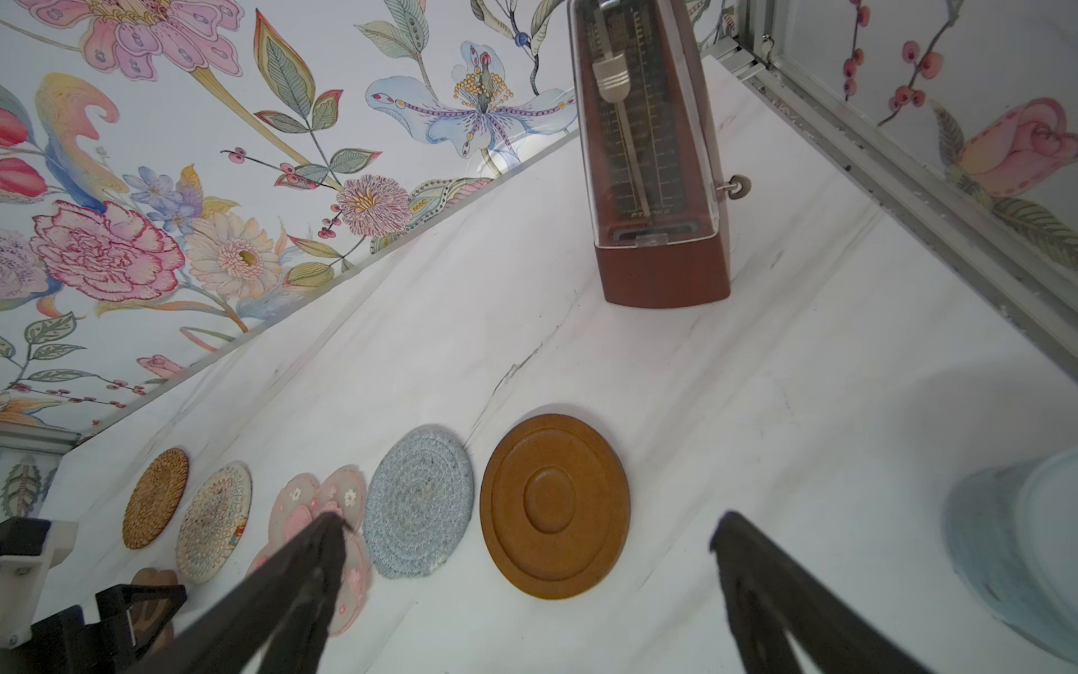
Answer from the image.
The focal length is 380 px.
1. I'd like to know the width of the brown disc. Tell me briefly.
The true width of the brown disc is 4.2 in.
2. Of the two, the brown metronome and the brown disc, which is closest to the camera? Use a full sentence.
Between the brown metronome and the brown disc, the lens is nearest to the brown metronome.
